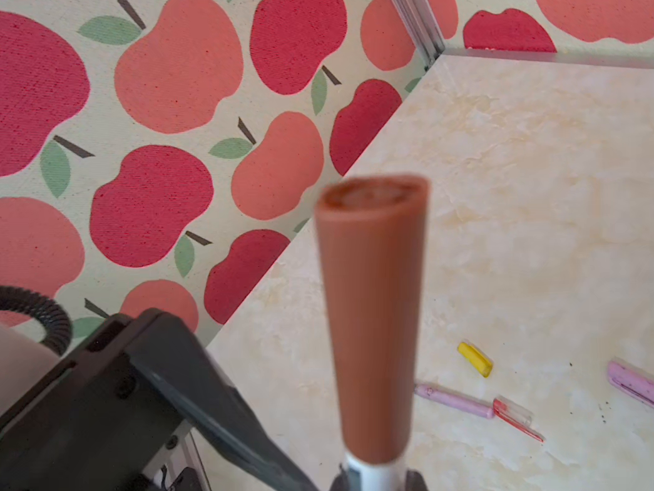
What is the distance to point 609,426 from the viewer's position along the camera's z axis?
311 millimetres

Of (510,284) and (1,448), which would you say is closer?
(1,448)

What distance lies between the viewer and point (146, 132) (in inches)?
24.59

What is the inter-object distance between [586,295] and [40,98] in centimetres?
65.4

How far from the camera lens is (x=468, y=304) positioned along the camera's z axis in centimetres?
45.1

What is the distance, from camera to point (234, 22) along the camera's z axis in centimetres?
63.4

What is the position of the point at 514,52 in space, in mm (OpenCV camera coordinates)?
(301, -286, 642)

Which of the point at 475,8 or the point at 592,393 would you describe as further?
the point at 475,8

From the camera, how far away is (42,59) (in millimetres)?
546

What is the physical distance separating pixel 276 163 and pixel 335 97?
0.499 ft

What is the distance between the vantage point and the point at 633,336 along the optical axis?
332mm

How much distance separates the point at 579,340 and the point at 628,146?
218 millimetres

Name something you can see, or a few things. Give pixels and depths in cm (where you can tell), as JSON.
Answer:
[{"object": "red cap", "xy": [516, 414], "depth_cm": 36.0}, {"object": "yellow cap", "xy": [475, 358], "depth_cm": 40.4}, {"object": "pink pen", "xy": [457, 399], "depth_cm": 39.7}, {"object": "lilac cap", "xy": [646, 389], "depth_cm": 29.9}, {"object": "brown cap", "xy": [370, 320]}]

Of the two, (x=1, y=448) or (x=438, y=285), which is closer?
(x=1, y=448)

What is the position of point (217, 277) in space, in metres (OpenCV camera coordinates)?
(-0.182, 0.051, 0.750)

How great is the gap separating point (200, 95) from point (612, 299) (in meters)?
0.58

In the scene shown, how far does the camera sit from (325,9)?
69.3cm

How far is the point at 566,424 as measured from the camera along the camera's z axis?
331mm
